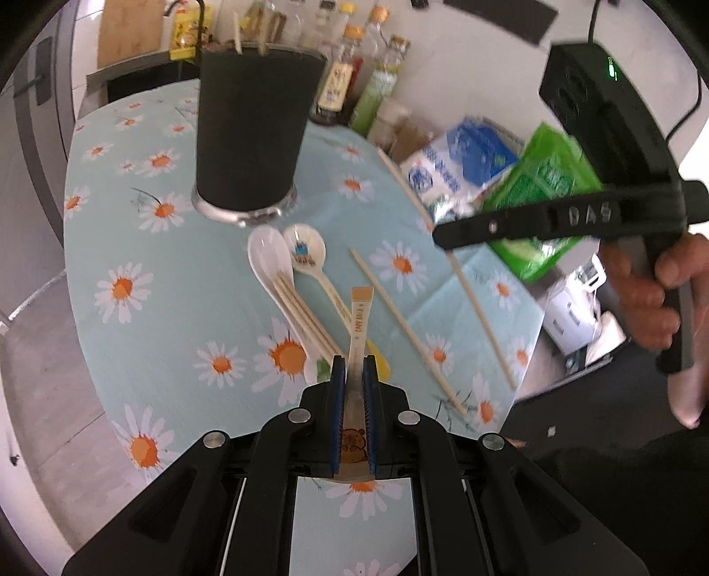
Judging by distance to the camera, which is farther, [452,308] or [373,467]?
[452,308]

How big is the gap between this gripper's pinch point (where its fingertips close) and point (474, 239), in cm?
9.8

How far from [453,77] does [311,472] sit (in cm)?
50.7

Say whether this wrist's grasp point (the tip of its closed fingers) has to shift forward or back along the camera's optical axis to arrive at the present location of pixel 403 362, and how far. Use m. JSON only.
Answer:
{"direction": "forward", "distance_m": 0.099}

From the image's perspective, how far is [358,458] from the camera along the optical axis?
3.58 inches

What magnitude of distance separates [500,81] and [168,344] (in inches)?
20.50

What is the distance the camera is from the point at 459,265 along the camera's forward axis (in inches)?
12.93

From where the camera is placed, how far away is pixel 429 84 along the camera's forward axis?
350 millimetres

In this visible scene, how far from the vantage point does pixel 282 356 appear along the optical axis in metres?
0.198

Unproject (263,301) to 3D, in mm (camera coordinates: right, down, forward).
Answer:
(-76, 4, 216)

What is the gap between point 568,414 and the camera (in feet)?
2.369

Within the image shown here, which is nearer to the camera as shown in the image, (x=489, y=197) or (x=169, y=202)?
(x=169, y=202)

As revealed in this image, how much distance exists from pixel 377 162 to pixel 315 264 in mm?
249

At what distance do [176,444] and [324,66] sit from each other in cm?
30.4

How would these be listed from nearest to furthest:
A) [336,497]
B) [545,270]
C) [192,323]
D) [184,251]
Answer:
[336,497] < [192,323] < [184,251] < [545,270]

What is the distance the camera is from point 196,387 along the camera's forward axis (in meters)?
0.162

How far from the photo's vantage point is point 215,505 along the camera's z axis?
0.045 meters

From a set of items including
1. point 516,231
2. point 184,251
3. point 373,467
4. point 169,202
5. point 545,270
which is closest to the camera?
point 373,467

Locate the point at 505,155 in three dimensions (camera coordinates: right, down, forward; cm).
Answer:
(20.5, -19.4, 30.0)

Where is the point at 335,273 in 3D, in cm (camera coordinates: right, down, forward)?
(-2.0, -2.1, 25.5)

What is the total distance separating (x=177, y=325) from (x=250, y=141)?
0.157m

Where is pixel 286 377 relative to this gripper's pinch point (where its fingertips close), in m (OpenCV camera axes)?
(-0.051, 0.025, 0.059)

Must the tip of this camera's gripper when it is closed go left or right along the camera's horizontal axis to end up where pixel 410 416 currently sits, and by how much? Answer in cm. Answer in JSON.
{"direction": "right", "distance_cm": 1.7}

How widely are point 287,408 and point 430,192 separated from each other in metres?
0.327

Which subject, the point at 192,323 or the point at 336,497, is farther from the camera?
the point at 192,323

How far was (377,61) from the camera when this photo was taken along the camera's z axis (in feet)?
1.086

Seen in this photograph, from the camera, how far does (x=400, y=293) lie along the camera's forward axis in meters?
0.270
